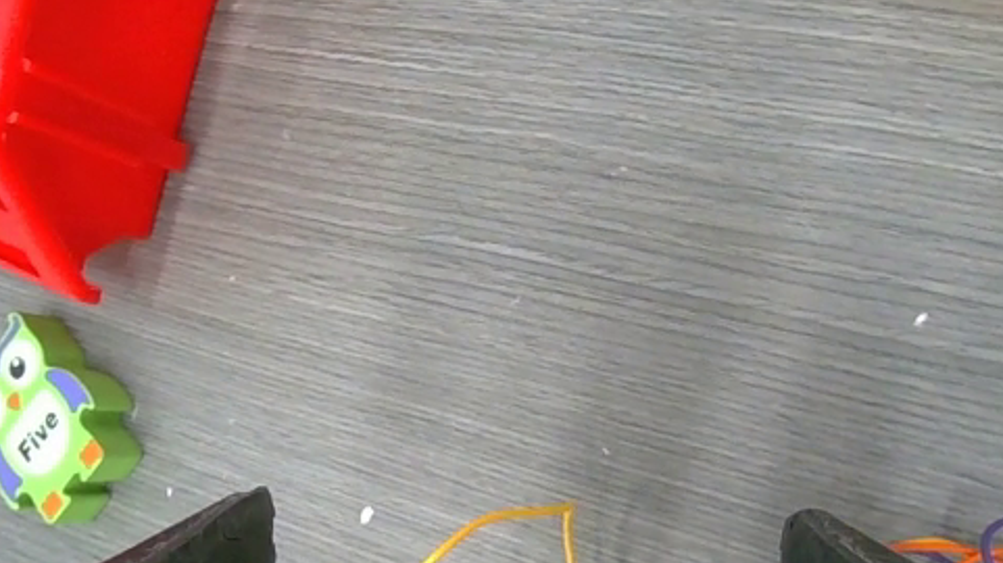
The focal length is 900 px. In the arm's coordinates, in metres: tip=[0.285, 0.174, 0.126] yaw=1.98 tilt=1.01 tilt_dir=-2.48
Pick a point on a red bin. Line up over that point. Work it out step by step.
Red bin: at (78, 13)
Where the gripper would land: (676, 507)
Gap right in the image ≈ -0.162 m
Gap up in the image ≈ 0.142 m
Image right, in the arm's axes = (cos(yaw), sin(yaw)) = (cos(1.98), sin(1.98)) = (-0.398, 0.917)
Image up, in the arm's axes = (-sin(yaw), cos(yaw)) = (-0.917, -0.398)
Move = gap right × image right + gap up × image up = -0.162 × (-0.398, 0.917) + 0.142 × (-0.917, -0.398) = (-0.066, -0.205) m
Goal = tip + move = (0.285, 0.174) + (-0.066, -0.205) = (0.219, -0.031) m
Length of the move = √((-0.066)² + (-0.205)²) = 0.215 m
Lined up already (within 0.02 m)? 0.215 ≥ 0.02, so no
